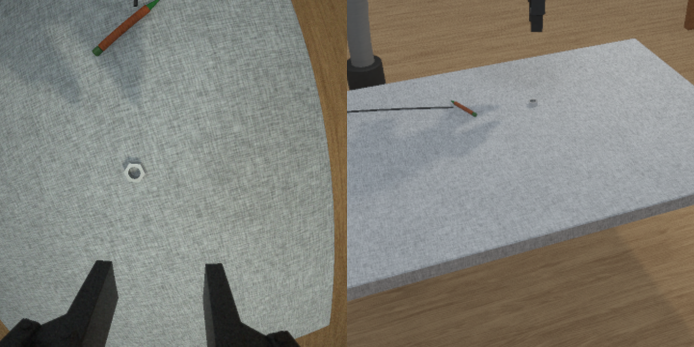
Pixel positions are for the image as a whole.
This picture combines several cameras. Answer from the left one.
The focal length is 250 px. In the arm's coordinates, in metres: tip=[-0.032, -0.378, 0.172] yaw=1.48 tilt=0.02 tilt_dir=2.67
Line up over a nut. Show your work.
Nut: pixel (132, 177)
Where the gripper would land: (170, 178)
Offset right in the picture ≈ -0.039 m
Offset up in the picture ≈ 0.003 m
Picture right, in the arm's axes = (cos(yaw), sin(yaw)) = (cos(1.48), sin(1.48)) = (0.091, 0.996)
Picture up, in the arm's axes = (-sin(yaw), cos(yaw)) = (-0.996, 0.091)
Move = offset right × picture right + offset up × picture up = -0.039 × (0.091, 0.996) + 0.003 × (-0.996, 0.091) = (-0.007, -0.039) m
Goal = tip + move = (-0.032, -0.378) + (-0.007, -0.039) = (-0.039, -0.417) m
Length of the move = √((-0.007)² + (-0.039)²) = 0.040 m
Lined up before the move (within 0.02 m)? 0.040 ≥ 0.02, so no
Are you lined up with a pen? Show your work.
Pen: pixel (123, 28)
Where the gripper would land: (170, 178)
Offset right in the picture ≈ -0.047 m
Offset up in the picture ≈ 0.155 m
Picture right, in the arm's axes = (cos(yaw), sin(yaw)) = (cos(1.48), sin(1.48)) = (0.091, 0.996)
Picture up, in the arm's axes = (-sin(yaw), cos(yaw)) = (-0.996, 0.091)
Move = offset right × picture right + offset up × picture up = -0.047 × (0.091, 0.996) + 0.155 × (-0.996, 0.091) = (-0.159, -0.033) m
Goal = tip + move = (-0.032, -0.378) + (-0.159, -0.033) = (-0.191, -0.411) m
Length of the move = √((-0.159)² + (-0.033)²) = 0.162 m
Lined up (within 0.02 m)? 0.162 ≥ 0.02, so no
